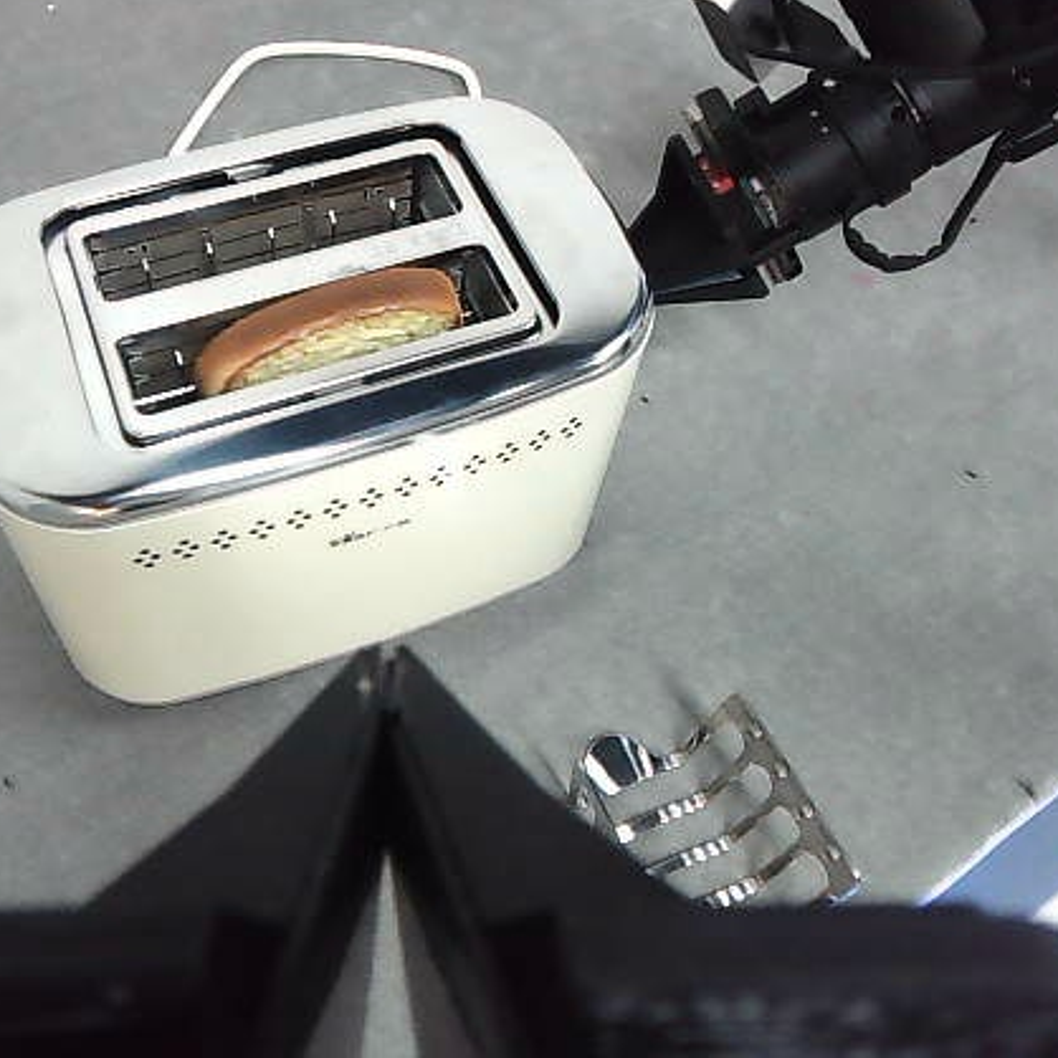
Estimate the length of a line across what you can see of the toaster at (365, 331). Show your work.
Physical span ≈ 24.5 cm
Edges: (3, 528), (606, 201)
Span in pixels = √((606 - 3)² + (528 - 201)²) = 686 px
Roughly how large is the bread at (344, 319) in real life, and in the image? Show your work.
Physical span ≈ 9.6 cm
Edges: (196, 361), (455, 288)
Span in pixels = √((455 - 196)² + (361 - 288)²) = 269 px
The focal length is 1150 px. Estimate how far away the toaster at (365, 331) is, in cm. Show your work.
Depth = focal length × physical span / span in pixels = 1150 × 24.5 / 686 = 41.1 cm
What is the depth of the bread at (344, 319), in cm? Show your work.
Depth = focal length × physical span / span in pixels = 1150 × 9.6 / 269 = 41.0 cm
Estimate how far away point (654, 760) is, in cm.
49.8
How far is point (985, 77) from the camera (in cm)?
47.4
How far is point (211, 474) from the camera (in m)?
0.363
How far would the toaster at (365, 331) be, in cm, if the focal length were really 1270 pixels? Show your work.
Depth = focal length × physical span / span in pixels = 1270 × 24.5 / 686 = 45.4 cm
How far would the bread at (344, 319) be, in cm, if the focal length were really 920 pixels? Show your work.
Depth = focal length × physical span / span in pixels = 920 × 9.6 / 269 = 32.8 cm
